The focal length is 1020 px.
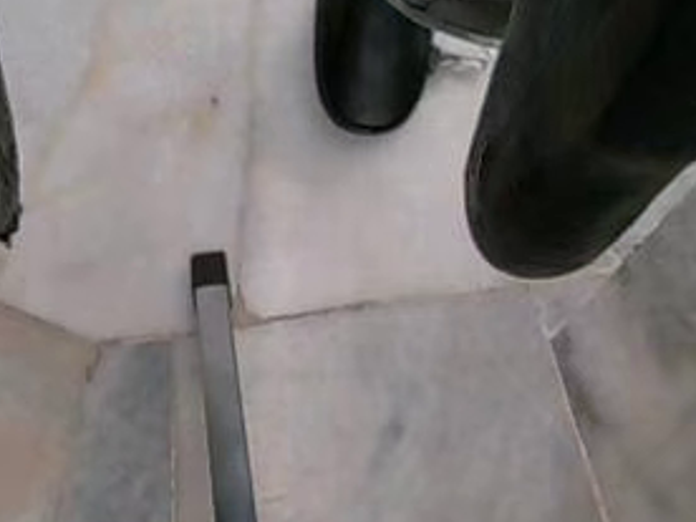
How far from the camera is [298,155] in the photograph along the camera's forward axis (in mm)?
639

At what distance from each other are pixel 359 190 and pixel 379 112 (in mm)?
53

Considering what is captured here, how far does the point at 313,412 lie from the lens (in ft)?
2.135

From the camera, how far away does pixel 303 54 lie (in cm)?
63.3

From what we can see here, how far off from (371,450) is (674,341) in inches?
8.08

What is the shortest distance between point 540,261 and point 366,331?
0.553 m

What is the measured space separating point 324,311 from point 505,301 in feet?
0.380

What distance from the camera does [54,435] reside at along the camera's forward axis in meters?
0.628

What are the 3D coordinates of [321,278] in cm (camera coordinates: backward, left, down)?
(-64.7, 1.7, 1.2)

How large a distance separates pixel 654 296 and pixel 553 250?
0.606 metres

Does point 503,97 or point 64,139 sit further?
point 64,139

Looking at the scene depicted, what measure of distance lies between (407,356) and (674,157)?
1.913 feet

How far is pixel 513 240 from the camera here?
0.100 metres

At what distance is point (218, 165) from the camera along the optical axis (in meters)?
0.632

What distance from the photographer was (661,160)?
0.080 metres

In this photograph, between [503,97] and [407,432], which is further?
[407,432]

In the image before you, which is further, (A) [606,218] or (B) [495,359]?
(B) [495,359]

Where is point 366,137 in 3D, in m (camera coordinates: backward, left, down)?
(-0.645, -0.011, -0.076)

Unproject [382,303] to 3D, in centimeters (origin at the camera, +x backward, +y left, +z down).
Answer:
(-65.4, -2.1, 2.8)

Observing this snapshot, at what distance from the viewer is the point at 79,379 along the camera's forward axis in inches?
24.76

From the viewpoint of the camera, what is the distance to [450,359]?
663mm
